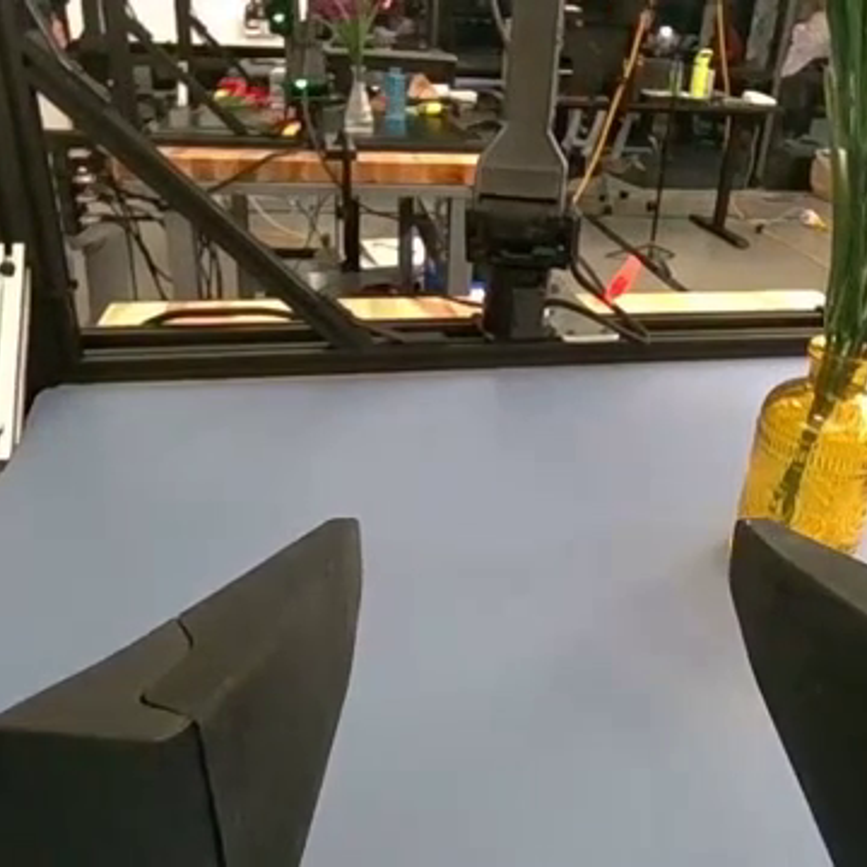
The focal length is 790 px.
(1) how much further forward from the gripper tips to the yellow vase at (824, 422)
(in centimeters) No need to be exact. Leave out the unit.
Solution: 27
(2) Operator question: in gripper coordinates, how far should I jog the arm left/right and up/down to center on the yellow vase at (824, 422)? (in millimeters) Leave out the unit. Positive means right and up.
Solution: +150, -76
